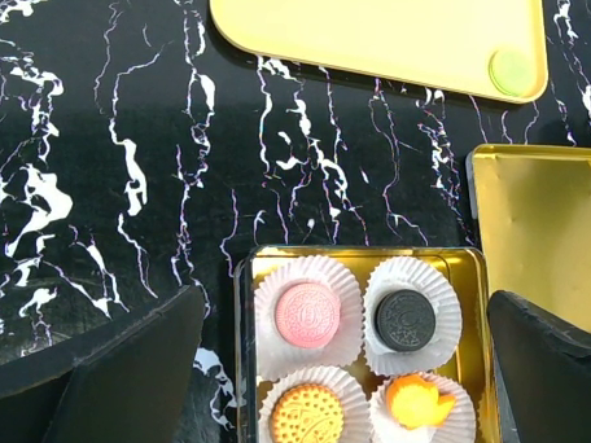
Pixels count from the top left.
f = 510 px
Going to the orange cookie seen at x=307, y=417 after the black cookie seen at x=406, y=320, would the gripper head right or left?
Answer:
left
If I stand where the camera is, which way do I move my hand to go from the black cookie seen at x=406, y=320 to the orange cookie seen at x=307, y=417, left or right?
Answer:
left
